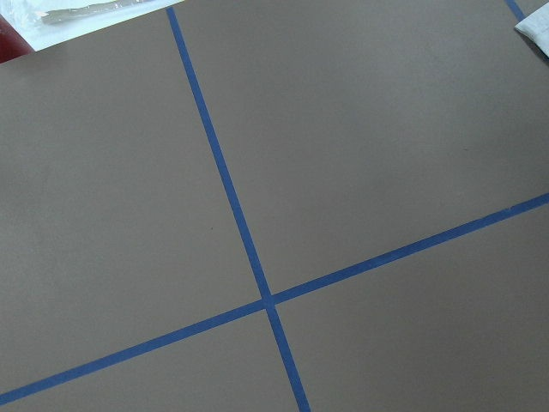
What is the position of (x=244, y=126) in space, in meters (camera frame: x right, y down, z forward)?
(-0.035, -0.095, 0.462)

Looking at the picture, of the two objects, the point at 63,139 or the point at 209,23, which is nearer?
the point at 63,139

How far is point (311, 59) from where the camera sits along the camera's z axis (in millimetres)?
482

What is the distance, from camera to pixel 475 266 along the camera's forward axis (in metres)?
0.402

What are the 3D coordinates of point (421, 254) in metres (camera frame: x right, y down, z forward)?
(0.150, 0.047, 0.409)

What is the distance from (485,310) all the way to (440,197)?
12.0 cm

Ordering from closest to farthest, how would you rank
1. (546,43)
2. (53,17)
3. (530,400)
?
1. (530,400)
2. (546,43)
3. (53,17)

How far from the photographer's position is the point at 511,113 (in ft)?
1.466

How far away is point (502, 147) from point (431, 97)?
0.095 metres

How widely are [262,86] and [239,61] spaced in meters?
0.046

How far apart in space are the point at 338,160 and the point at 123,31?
12.74 inches

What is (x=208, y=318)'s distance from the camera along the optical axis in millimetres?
404

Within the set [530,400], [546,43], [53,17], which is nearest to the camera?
[530,400]

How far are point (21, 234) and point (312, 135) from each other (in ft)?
1.127

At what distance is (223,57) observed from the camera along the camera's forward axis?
49.0 centimetres

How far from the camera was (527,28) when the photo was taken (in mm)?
475

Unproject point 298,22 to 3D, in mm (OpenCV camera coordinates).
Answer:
(29, -232, 498)

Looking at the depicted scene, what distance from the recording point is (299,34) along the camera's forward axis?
493mm

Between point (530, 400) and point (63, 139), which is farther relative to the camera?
point (63, 139)

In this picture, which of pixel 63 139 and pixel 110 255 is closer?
pixel 110 255

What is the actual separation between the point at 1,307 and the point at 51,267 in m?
0.065

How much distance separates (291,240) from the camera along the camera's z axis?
0.421 m

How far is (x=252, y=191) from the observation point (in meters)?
0.439
